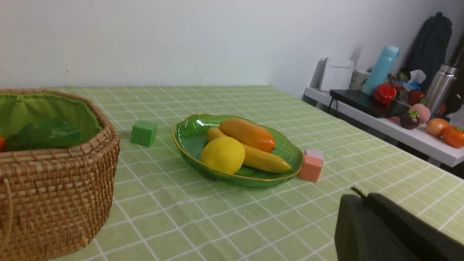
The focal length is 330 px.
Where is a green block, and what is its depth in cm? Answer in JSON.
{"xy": [144, 128], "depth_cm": 58.2}
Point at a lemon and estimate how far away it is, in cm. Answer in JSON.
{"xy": [223, 154], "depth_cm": 52.5}
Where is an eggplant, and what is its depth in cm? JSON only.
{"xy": [410, 120], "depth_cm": 118.4}
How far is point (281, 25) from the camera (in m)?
1.122
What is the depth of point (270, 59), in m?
1.182
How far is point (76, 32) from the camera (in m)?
0.710
